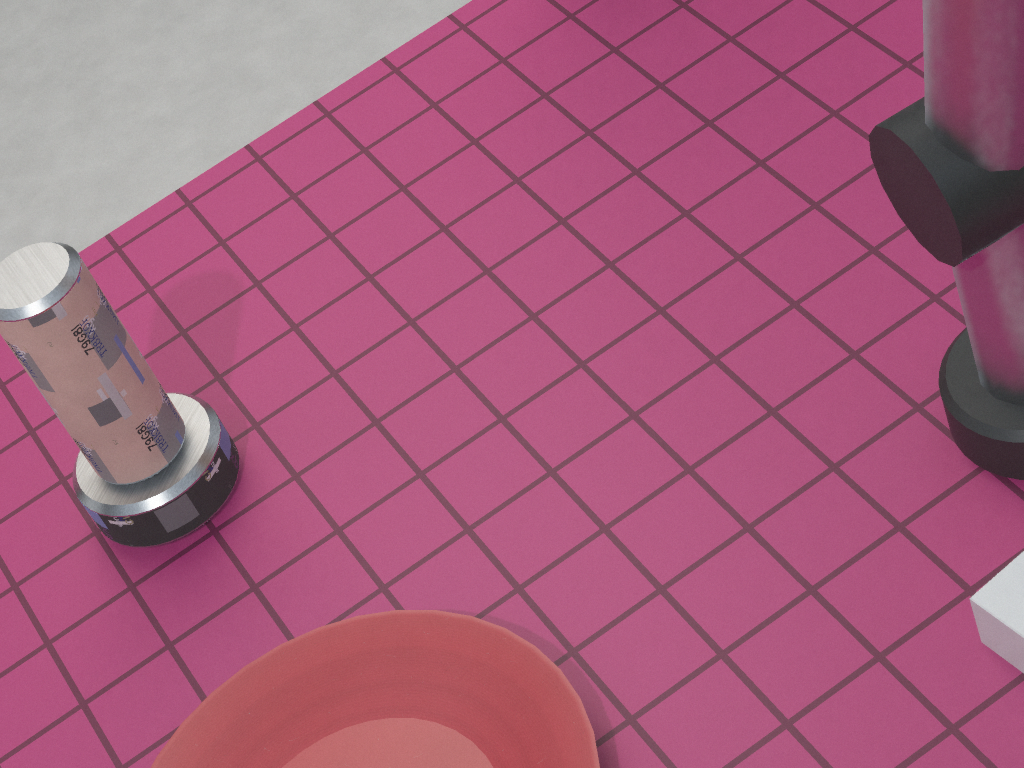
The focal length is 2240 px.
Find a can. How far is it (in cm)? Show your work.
Pixel: (86, 364)
Edge pixels: (14, 253), (154, 475)
Apparent size = sqrt((154 - 14)**2 + (475 - 253)**2) = 262 px
Real size ~ 13.9 cm
Depth = focal length * real size / apparent size = 2240 * 13.9 / 262 = 118.8 cm
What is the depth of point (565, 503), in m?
1.111
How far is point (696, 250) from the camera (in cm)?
120.4
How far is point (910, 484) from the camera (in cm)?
105.1
